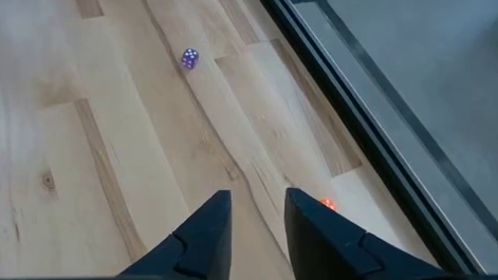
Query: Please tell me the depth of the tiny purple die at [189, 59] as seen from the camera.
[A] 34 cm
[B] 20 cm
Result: A
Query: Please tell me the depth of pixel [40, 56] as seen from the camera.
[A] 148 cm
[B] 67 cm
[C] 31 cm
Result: C
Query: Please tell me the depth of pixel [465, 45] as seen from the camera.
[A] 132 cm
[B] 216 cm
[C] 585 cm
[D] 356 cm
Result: B
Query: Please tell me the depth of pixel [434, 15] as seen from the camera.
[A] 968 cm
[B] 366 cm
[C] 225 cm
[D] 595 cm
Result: C
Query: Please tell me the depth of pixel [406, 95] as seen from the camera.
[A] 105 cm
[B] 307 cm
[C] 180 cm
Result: C
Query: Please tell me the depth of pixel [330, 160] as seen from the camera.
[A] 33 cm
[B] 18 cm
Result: A
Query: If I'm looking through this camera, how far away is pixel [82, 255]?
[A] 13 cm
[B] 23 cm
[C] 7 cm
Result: B
